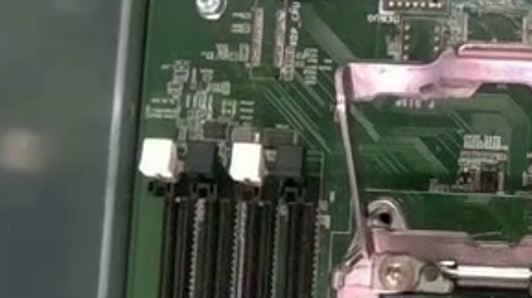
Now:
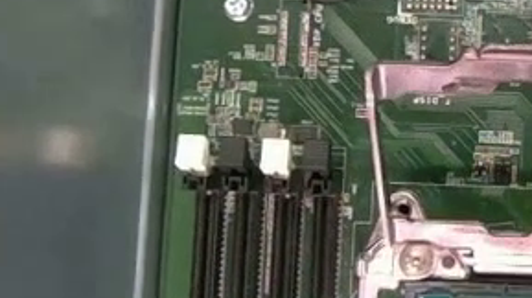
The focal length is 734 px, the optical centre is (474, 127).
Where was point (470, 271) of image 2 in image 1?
[454, 284]
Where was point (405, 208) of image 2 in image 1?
[386, 217]
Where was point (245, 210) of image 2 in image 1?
[216, 219]
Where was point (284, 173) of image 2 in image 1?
[256, 180]
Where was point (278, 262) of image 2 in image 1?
[251, 273]
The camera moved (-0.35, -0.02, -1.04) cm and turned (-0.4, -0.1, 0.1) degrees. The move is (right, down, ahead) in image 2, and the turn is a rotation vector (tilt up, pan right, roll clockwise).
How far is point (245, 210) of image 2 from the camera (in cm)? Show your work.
Same point in image 1: (216, 219)
Lens distortion: small
Without the rotation = (216, 219) rotated by (0.4, 0.1, -0.1) degrees = (218, 214)
Parallax in x = 218 - 245 = -27 px
Pixels from centre = 218 - 474 = -256 px
Depth = (focal length * move right - pixels from centre * move ahead) / parallax = (734 * (-0.35) - (-256) * (-1.04)) / (-27) = (-256.9 - 266.24) / (-27) = -523.14 / (-27) = 19.4 cm
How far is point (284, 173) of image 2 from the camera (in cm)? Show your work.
Same point in image 1: (256, 180)
Lens distortion: small
Without the rotation = (256, 180) rotated by (0.4, 0.1, -0.1) degrees = (258, 175)
Parallax in x = 258 - 284 = -26 px
Pixels from centre = 258 - 474 = -216 px
Depth = (focal length * move right - pixels from centre * move ahead) / parallax = (734 * (-0.35) - (-216) * (-1.04)) / (-26) = (-256.9 - 224.64) / (-26) = -481.54 / (-26) = 18.5 cm
